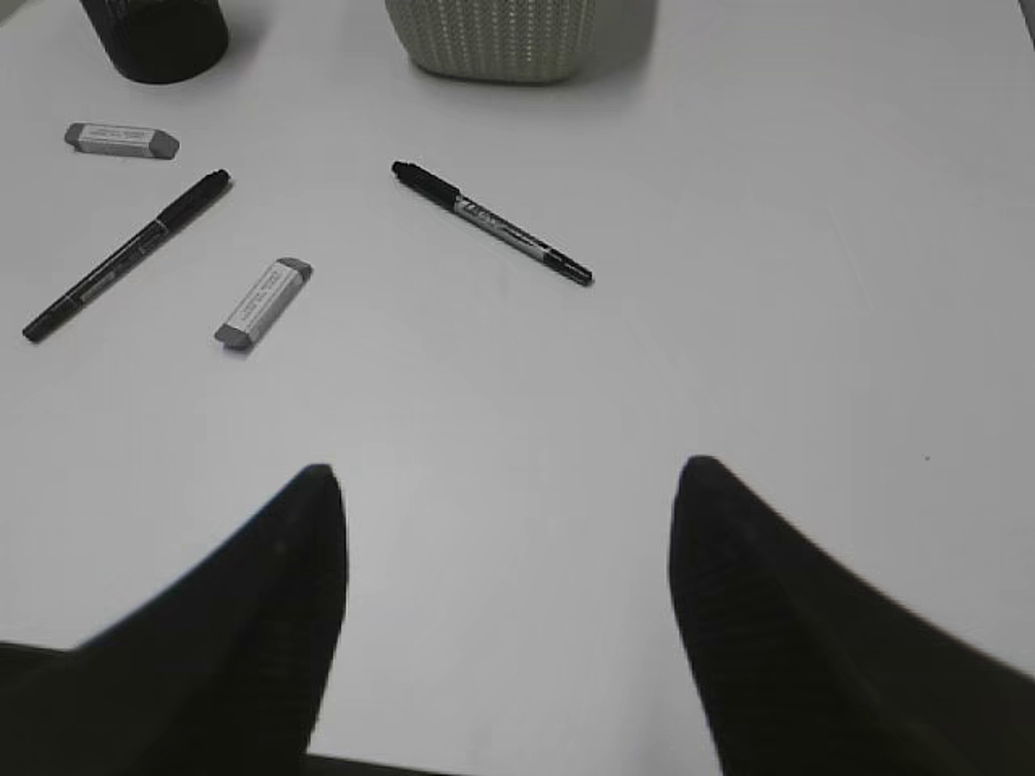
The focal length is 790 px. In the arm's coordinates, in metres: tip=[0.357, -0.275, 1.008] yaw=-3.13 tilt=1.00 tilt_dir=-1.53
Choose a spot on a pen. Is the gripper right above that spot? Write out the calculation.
Pen: at (418, 178)
Where the gripper would land: (535, 737)
Offset right in the image ≈ -0.058 m
Offset up in the image ≈ 0.292 m
Image right, in the arm's axes = (cos(yaw), sin(yaw)) = (cos(-3.13), sin(-3.13)) = (-1.000, -0.012)
Image up, in the arm's axes = (-sin(yaw), cos(yaw)) = (0.012, -1.000)
Move = offset right × image right + offset up × image up = -0.058 × (-1.000, -0.012) + 0.292 × (0.012, -1.000) = (0.062, -0.291) m
Goal = tip + move = (0.357, -0.275) + (0.062, -0.291) = (0.419, -0.566) m
Distance to move = √(0.062² + (-0.291)²) = 0.298 m
Lined up (within 0.02 m)? 0.298 ≥ 0.02, so no
